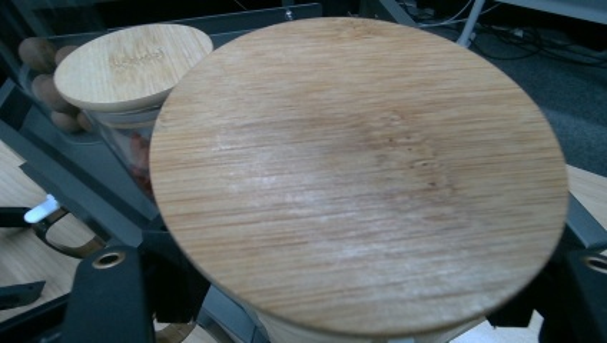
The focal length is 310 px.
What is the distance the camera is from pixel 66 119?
21.6 cm

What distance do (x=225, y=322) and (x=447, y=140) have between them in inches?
4.40

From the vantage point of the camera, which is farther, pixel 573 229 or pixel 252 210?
pixel 573 229

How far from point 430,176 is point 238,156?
41 millimetres

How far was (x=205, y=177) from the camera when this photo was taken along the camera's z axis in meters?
0.065

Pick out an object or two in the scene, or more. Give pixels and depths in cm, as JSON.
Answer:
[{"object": "upright jar", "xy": [358, 177], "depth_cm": 6.5}]

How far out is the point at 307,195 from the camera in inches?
2.46

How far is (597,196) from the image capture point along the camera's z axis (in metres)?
0.332

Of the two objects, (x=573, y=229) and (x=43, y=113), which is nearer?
(x=573, y=229)

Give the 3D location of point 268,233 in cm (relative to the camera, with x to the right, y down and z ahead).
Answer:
(-0.6, 1.2, 5.8)

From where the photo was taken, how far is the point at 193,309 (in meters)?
0.085

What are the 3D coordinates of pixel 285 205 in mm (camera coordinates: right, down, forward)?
(-3, 7, 61)

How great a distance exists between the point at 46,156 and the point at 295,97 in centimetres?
19.5

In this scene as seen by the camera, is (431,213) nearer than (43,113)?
Yes

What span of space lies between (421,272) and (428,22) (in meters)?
2.024

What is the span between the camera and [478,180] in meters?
0.065

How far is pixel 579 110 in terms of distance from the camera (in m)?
1.312

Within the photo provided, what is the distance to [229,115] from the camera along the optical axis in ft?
0.244
